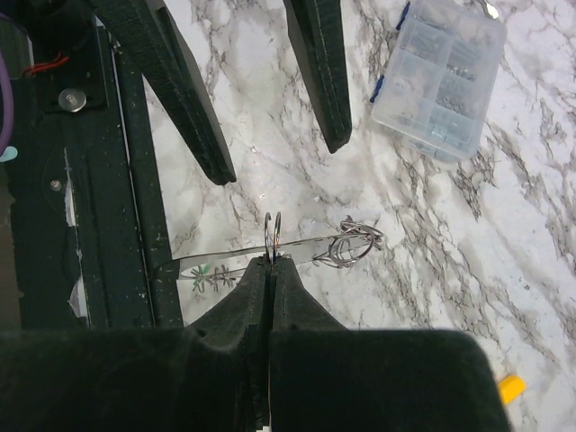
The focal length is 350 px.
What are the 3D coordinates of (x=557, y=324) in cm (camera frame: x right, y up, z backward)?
(33.5, -13.3, -43.7)

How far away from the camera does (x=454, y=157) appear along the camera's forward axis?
463mm

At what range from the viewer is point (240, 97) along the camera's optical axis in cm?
43.8

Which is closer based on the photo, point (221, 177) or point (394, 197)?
point (221, 177)

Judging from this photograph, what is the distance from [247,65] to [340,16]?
390mm

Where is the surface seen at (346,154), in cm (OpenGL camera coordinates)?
(7.0, 8.1, -44.3)

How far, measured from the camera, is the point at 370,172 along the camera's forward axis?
44.2 centimetres

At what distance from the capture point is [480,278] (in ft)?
1.426

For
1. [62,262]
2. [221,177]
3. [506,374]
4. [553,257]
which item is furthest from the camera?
[553,257]

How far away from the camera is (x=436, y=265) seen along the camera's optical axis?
1.411ft

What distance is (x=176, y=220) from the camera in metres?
0.398

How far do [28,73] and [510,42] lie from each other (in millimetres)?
646

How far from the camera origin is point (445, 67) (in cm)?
44.4

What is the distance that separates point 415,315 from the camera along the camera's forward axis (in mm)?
414

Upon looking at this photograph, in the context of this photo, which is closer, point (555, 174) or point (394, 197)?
point (394, 197)

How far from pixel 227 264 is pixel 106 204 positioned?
0.492 ft

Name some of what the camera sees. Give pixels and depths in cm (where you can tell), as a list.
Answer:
- green key [202,280]: 38.9 cm
- clear compartment box [445,76]
- small double-coil ring [274,239]

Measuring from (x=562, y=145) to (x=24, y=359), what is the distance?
2.054ft
